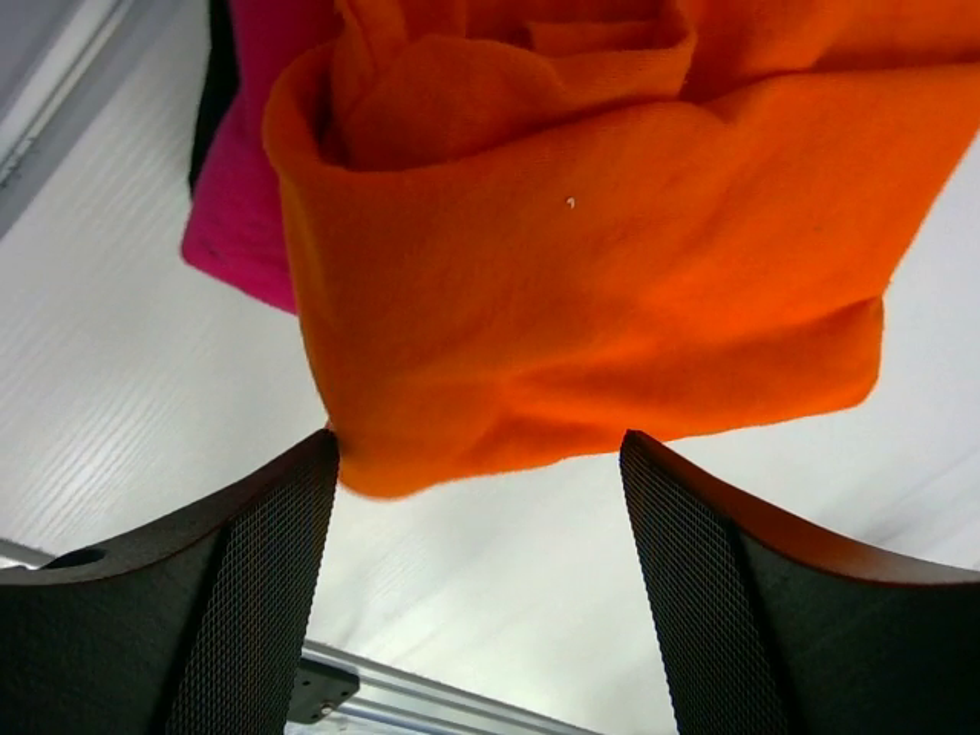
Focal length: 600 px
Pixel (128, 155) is 0 mm above the table.
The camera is 287 mm above the table.
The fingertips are 179 mm off the table.
